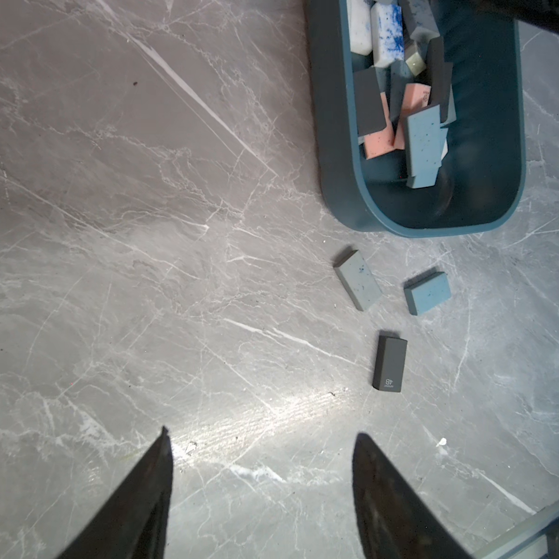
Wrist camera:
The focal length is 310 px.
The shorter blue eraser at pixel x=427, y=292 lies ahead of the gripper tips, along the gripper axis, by 19.0 cm.
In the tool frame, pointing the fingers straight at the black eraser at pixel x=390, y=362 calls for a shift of 11.1 cm to the right and 10.2 cm down.
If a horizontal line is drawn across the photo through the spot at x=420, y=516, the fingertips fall above it.
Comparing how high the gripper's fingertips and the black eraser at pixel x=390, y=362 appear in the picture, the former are lower.
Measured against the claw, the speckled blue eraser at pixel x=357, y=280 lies right.
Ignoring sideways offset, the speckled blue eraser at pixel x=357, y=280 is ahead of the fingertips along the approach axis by 17.3 cm.
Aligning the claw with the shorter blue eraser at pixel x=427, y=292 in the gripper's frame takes 15.1 cm to the right and 5.7 cm down.
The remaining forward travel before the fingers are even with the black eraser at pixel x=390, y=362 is 15.3 cm.
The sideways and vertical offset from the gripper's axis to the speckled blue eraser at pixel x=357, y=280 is 7.9 cm to the right and 3.7 cm down.
